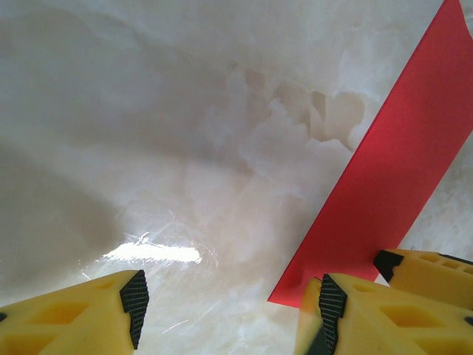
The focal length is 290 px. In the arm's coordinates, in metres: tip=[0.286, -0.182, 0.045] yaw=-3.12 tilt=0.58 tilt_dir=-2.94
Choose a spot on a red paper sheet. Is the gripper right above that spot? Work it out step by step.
Red paper sheet: pixel (421, 127)
Where the gripper would land: (191, 239)
Gap right in the picture ≈ 0.159 m
Gap up in the picture ≈ 0.034 m
Picture right, in the arm's axes = (cos(yaw), sin(yaw)) = (cos(-3.12), sin(-3.12)) = (-1.000, -0.022)
Picture up, in the arm's axes = (-sin(yaw), cos(yaw)) = (0.022, -1.000)
Move = gap right × picture right + gap up × picture up = 0.159 × (-1.000, -0.022) + 0.034 × (0.022, -1.000) = (-0.158, -0.037) m
Target = tip + move = (0.286, -0.182) + (-0.158, -0.037) = (0.128, -0.219) m
Distance to move = √((-0.158)² + (-0.037)²) = 0.162 m
Lined up (within 0.02 m)? 0.162 ≥ 0.02, so no
